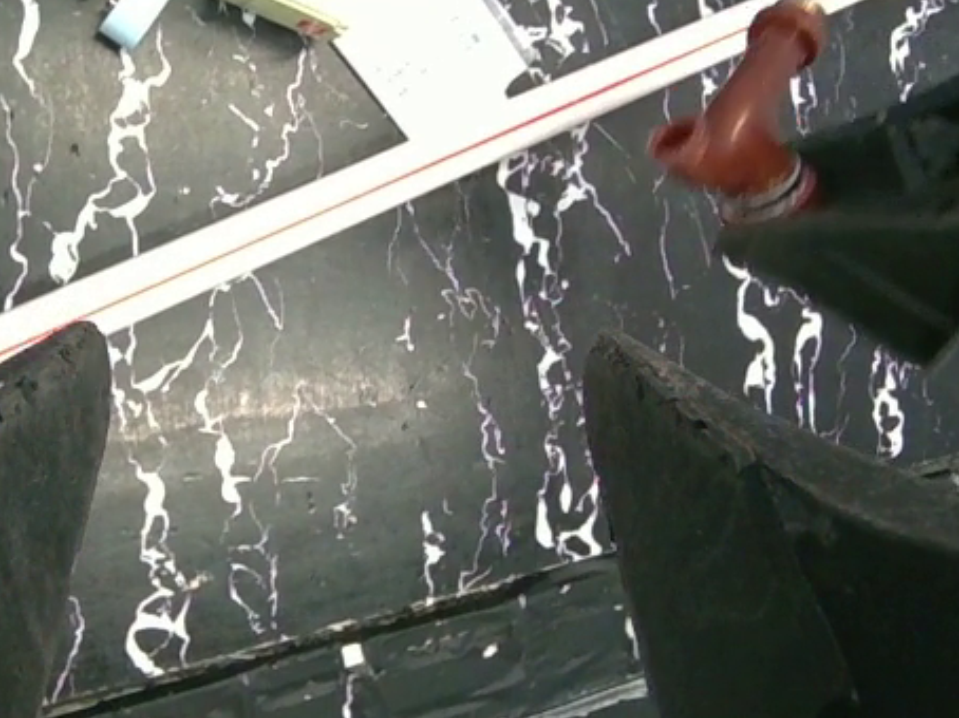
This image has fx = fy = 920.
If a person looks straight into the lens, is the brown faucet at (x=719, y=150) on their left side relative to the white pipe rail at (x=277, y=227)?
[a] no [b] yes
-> b
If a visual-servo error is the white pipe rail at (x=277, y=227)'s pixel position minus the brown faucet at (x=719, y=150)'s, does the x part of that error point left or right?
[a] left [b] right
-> a
